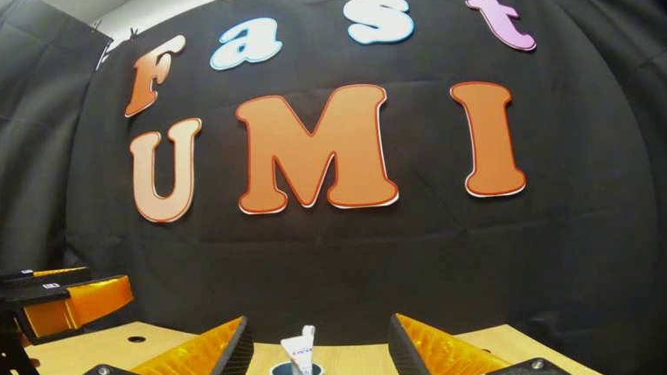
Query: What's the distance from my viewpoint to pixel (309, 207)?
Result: About 58.9 cm
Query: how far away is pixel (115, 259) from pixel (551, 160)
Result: About 125.3 cm
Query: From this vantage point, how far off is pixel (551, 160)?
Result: About 50.6 cm
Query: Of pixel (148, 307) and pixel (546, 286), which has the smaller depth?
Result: Pixel (546, 286)
